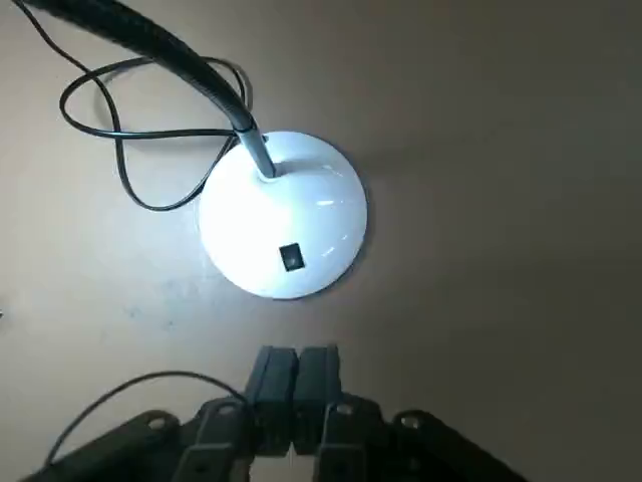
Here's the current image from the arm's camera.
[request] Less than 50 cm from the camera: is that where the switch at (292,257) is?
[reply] yes
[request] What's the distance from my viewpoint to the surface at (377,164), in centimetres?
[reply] 33.2 cm
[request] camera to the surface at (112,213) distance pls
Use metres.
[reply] 0.333 m
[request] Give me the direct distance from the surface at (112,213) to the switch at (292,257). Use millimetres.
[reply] 164 mm
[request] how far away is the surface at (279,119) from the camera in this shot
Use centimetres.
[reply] 33.4 cm
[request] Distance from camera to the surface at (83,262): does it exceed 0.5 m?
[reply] no
